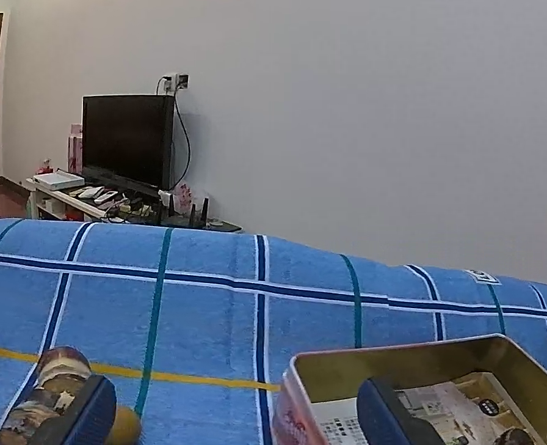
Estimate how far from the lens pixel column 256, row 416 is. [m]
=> 0.209 m
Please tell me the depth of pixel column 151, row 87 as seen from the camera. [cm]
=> 183.7 cm
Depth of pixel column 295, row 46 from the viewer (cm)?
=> 135.7 cm
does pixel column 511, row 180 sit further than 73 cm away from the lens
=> yes
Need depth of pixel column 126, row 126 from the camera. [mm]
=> 1764 mm
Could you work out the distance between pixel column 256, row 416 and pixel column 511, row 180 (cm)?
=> 113.1 cm
